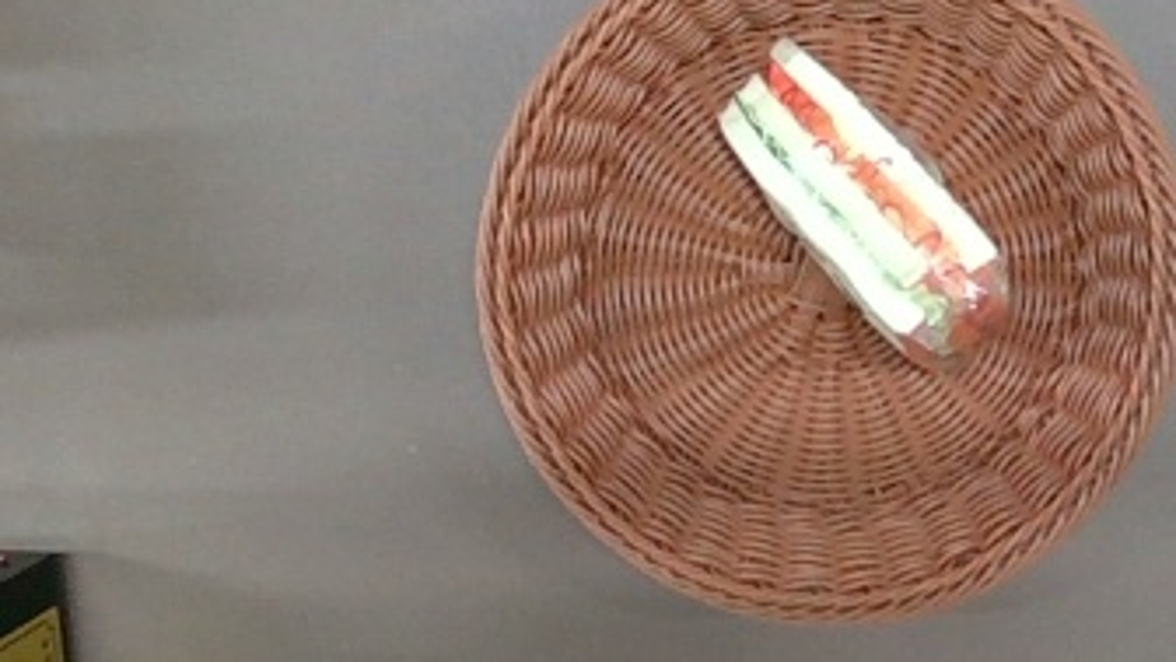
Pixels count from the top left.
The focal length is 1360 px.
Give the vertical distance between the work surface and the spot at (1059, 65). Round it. Roughly 2 inches
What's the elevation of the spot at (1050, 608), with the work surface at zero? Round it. Roughly 0 inches
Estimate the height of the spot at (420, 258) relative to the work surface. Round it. Roughly 0 inches
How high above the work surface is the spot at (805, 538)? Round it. Roughly 1 inch
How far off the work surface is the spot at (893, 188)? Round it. Roughly 4 inches
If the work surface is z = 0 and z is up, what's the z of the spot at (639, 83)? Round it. Roughly 1 inch
